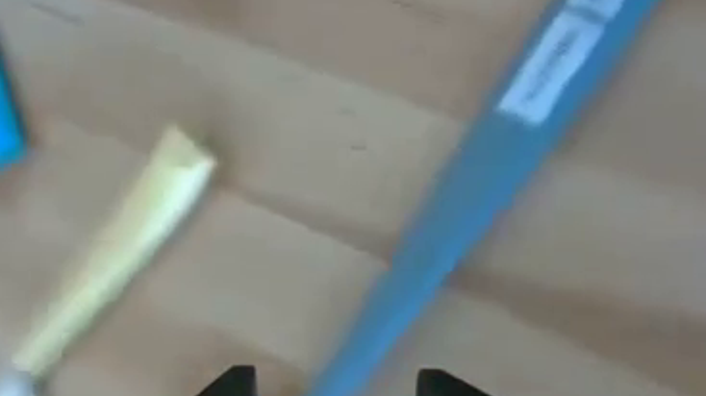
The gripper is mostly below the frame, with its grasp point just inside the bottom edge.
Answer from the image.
### How far ahead, along the approach direction, is the cream-handled knife at (x=95, y=289) from the gripper fingers? Round it.
Around 11 centimetres.

### Gripper aimed at the cream-handled knife at (x=95, y=289), within 5 centimetres? Return a boolean.
False

